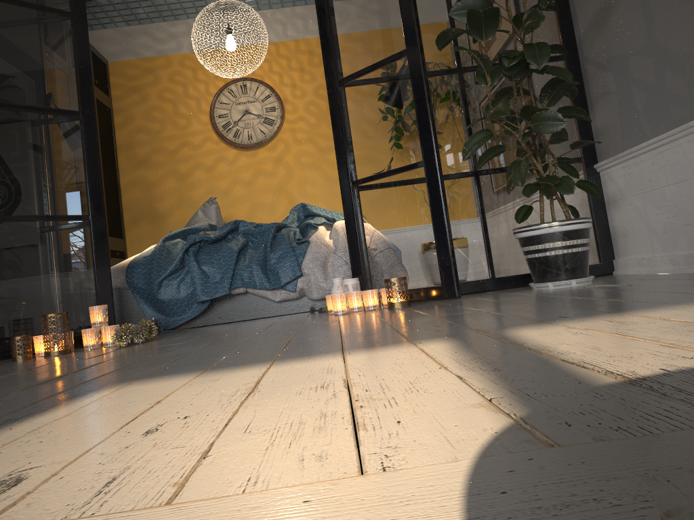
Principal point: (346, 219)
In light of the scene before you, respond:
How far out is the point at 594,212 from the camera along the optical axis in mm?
3219

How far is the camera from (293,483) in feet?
1.60

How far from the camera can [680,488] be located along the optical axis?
372 millimetres

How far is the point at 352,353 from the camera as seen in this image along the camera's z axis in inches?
51.7

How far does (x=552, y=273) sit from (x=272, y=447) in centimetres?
231

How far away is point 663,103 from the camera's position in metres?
2.58

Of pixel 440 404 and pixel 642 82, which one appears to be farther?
pixel 642 82

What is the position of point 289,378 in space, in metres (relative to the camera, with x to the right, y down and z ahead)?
(-0.10, 0.28, 1.07)

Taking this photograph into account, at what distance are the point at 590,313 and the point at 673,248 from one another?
1.47 meters

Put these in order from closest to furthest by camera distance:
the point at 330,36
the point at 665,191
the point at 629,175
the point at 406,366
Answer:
the point at 406,366 → the point at 665,191 → the point at 629,175 → the point at 330,36

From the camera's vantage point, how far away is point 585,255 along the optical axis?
2.70 meters

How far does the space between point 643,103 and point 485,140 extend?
2.45ft

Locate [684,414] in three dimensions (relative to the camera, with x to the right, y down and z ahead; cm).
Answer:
(30, 17, 53)

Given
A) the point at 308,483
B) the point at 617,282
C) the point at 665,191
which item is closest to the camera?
the point at 308,483

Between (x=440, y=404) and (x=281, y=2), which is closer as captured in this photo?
(x=440, y=404)

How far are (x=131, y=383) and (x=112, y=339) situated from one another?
1.44 m

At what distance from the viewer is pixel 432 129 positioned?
110 inches

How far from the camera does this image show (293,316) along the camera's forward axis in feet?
11.1

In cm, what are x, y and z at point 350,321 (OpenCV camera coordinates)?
(1, 39, 230)

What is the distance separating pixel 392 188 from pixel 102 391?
197 centimetres

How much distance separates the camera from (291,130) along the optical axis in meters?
5.95

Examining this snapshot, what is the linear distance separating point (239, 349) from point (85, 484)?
1.20 m

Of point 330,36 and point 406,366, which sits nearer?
point 406,366
